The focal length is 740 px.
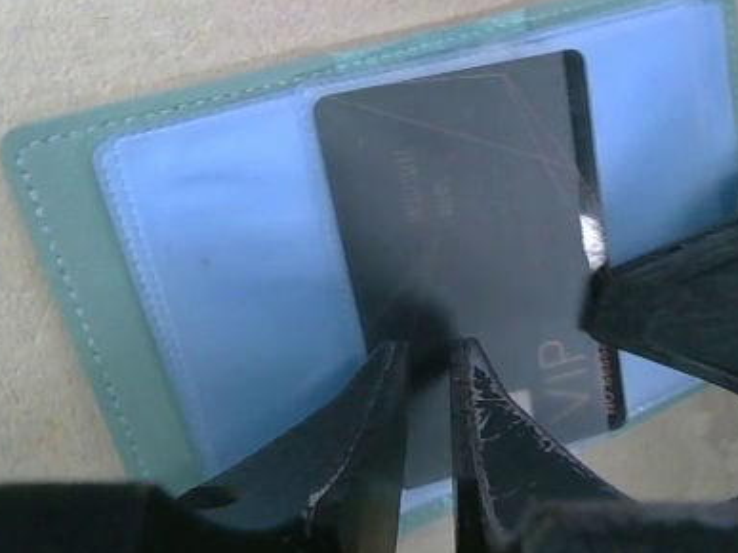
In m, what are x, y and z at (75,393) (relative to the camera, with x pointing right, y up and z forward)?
(-0.052, -0.021, 0.143)

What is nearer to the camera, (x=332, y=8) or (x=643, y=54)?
(x=332, y=8)

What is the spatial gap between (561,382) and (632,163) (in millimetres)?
54

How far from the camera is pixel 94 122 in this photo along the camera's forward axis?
13.3 centimetres

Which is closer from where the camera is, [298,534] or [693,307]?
[298,534]

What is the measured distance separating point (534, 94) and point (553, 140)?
11mm

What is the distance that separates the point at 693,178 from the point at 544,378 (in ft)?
0.208

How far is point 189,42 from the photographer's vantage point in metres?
0.136

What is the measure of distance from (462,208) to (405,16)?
41 millimetres

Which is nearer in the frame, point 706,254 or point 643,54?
point 706,254

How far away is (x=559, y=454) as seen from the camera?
0.285 ft

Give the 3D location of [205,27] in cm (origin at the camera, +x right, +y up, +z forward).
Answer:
(-2.9, 4.5, 13.6)

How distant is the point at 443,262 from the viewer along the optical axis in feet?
0.509

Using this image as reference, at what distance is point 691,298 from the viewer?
0.144m

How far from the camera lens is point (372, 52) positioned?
0.145m

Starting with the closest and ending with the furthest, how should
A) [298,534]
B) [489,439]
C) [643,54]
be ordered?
1. [298,534]
2. [489,439]
3. [643,54]

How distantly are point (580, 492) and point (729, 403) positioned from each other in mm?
141

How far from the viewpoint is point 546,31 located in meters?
0.155

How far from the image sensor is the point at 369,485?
3.36 inches

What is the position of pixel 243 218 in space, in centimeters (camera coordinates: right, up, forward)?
(-2.3, 1.1, 14.4)

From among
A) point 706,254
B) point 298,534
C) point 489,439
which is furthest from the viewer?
point 706,254

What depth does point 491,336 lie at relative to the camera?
16.0 cm
